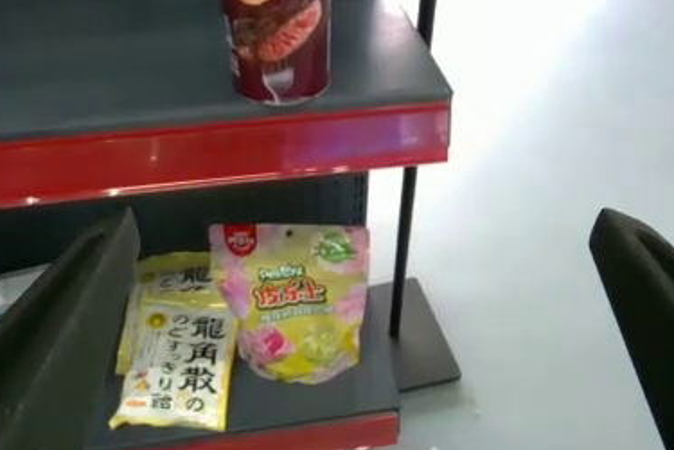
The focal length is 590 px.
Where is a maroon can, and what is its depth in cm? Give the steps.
Location: (277, 8)
Endpoints: (225, 16), (329, 16)
Span in the image = 329 - 225 = 104 px
True span: about 6.3 cm
Distance = focal length * true span / span in the image = 590 * 6.3 / 104 = 35.7 cm
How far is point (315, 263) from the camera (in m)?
0.644
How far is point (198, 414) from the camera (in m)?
0.691
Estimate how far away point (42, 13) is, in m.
0.509
